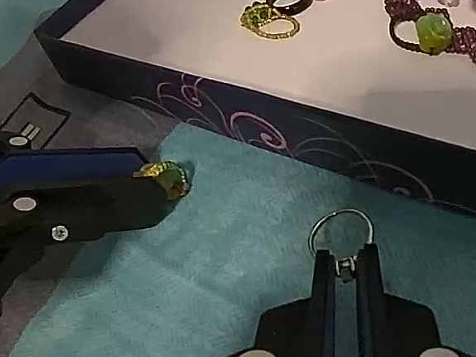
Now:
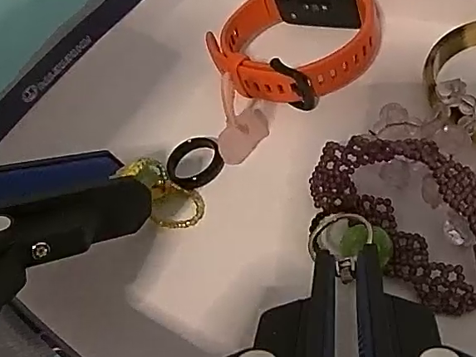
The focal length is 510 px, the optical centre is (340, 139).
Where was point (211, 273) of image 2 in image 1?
[310, 62]
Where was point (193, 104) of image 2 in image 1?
out of view
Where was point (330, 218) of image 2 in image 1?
[402, 22]
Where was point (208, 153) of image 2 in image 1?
out of view
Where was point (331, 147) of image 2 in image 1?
out of view
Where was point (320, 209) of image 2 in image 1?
[393, 20]
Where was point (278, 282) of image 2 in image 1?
[366, 62]
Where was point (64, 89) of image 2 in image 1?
out of view
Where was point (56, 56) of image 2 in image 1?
out of view
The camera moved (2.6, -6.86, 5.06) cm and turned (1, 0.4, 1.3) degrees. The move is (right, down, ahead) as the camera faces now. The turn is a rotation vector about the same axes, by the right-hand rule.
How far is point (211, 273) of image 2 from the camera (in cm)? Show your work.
In image 1: (310, 62)
Lens distortion: too large to triangulate
Depth by eye ≈ 15.1 cm
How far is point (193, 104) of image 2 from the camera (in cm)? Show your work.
In image 1: out of view, so can't triangulate
Depth by eye ≈ 20.6 cm
